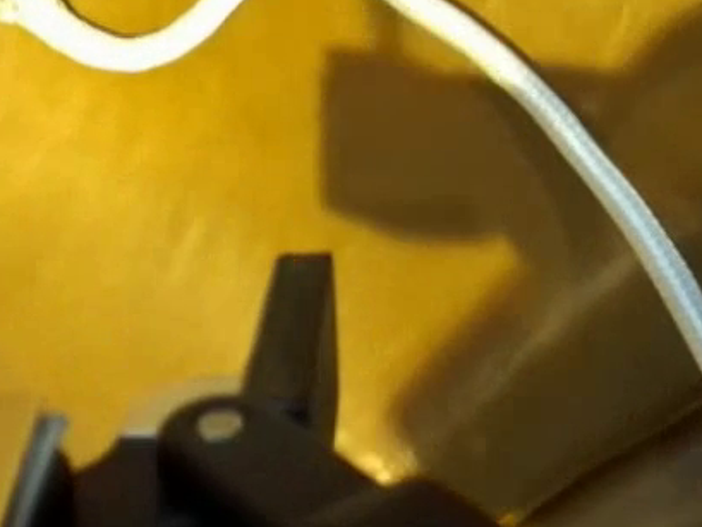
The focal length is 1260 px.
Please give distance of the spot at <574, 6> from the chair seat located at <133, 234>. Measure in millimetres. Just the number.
101
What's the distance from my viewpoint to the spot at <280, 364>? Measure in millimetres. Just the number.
130
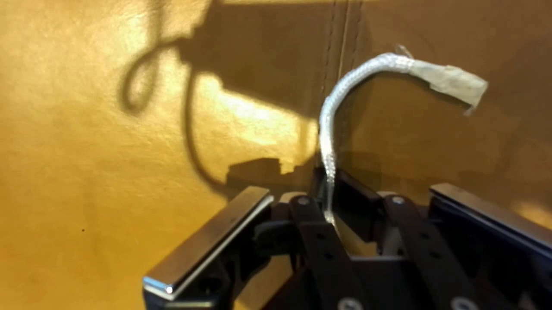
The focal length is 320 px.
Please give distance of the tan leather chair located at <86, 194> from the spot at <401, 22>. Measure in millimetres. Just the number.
186
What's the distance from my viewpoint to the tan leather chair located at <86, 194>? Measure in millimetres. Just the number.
179
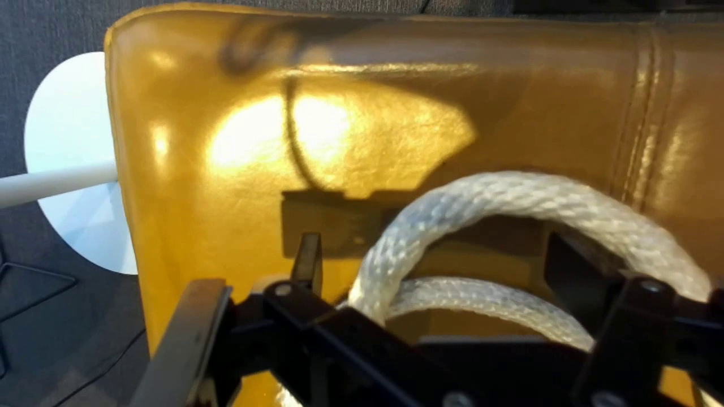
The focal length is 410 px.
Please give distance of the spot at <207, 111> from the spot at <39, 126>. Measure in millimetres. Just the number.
1209
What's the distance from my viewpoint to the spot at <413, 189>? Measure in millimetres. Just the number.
180
